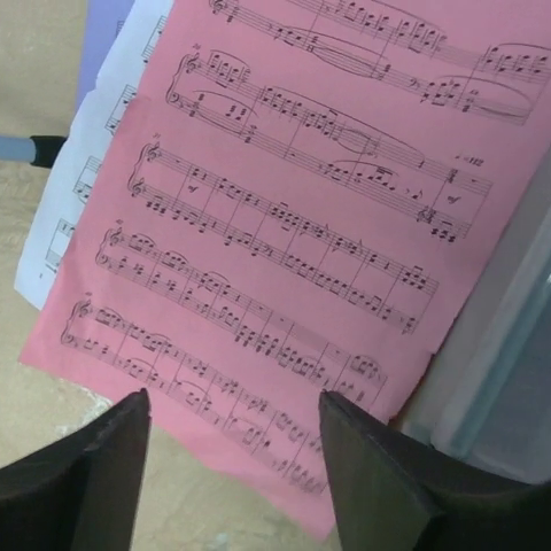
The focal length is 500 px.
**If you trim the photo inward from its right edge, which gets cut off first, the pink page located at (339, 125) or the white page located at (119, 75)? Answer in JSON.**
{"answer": "the pink page"}

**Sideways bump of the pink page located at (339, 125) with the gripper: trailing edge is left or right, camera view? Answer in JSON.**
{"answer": "left"}

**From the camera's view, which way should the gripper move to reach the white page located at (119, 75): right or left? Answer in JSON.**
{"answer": "left"}

